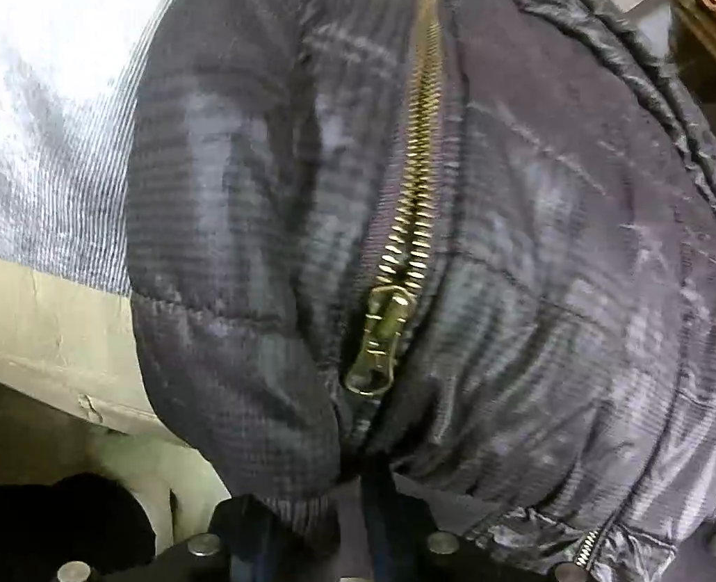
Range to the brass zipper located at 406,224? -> 108 mm
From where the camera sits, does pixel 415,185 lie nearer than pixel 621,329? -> yes
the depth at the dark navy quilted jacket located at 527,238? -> 119 mm
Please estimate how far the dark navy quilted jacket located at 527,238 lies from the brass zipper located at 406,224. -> 39 mm
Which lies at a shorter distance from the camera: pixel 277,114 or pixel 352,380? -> pixel 277,114
